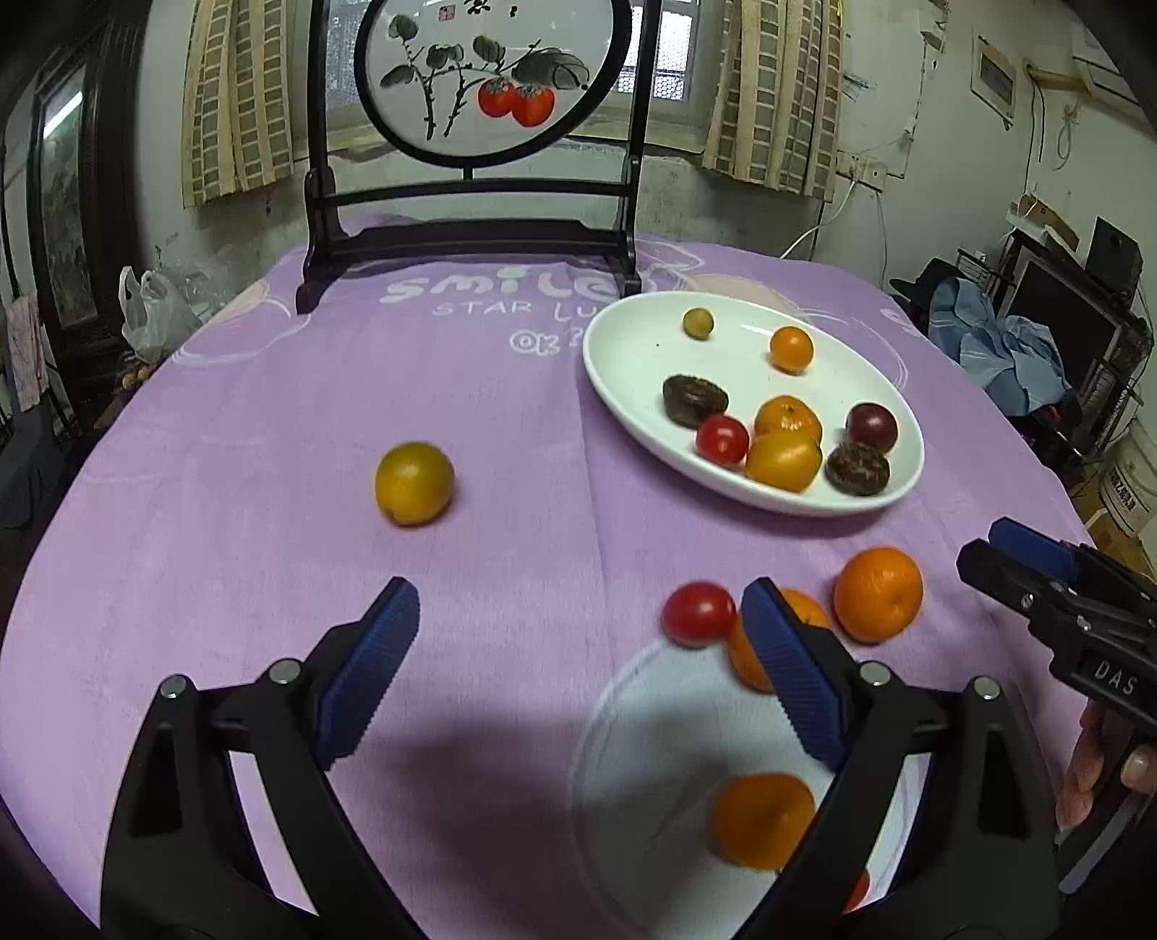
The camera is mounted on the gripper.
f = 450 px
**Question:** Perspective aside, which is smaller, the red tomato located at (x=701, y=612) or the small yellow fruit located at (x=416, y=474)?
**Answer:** red tomato

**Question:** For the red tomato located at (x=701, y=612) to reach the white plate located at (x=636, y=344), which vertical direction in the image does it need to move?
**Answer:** up

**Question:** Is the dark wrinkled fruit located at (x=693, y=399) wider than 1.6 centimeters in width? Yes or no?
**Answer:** yes

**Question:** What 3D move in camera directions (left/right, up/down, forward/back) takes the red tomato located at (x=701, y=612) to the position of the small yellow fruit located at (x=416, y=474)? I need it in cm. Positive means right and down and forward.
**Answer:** (-12.1, -5.2, 3.4)

